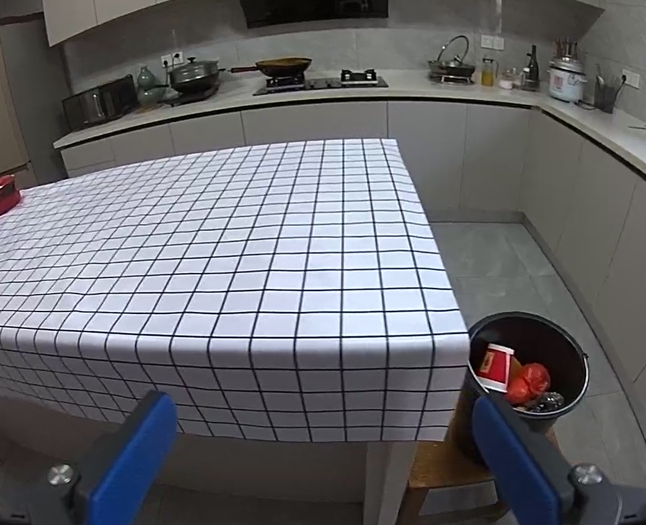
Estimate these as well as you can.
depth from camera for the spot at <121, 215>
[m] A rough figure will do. 0.66 meters.
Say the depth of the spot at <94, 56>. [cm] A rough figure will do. 208 centimeters.
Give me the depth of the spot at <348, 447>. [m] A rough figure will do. 0.76 meters.
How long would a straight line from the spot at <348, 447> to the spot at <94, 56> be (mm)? 2902 millimeters.
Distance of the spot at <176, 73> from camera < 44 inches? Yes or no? No.
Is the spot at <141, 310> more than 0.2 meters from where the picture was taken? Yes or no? Yes.
